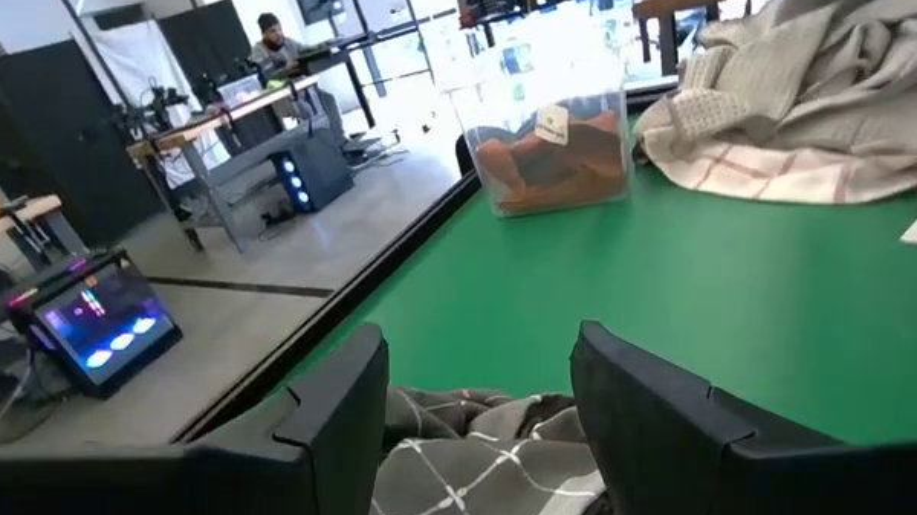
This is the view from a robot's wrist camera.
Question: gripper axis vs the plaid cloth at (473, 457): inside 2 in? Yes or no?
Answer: no

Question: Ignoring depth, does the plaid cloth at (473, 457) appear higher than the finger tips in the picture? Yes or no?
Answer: No.

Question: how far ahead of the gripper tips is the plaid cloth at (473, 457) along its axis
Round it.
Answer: Around 8 cm to go.

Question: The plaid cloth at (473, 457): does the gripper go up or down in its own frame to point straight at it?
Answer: Move down.

